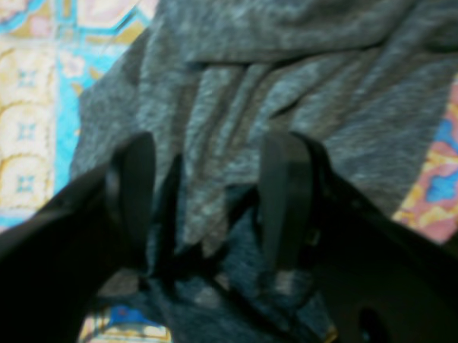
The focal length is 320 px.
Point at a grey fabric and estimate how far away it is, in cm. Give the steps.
Position in the image: (308, 44)
Edges: (155, 17), (410, 184)
Size in the image = √((410 - 155)² + (184 - 17)²) = 305 px
Physical size ≈ 14.9 cm
Distance = focal length × physical size / size in the image = 320 × 14.9 / 305 = 15.6 cm
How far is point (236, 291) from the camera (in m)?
0.162
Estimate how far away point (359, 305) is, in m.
0.074
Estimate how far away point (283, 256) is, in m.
0.087
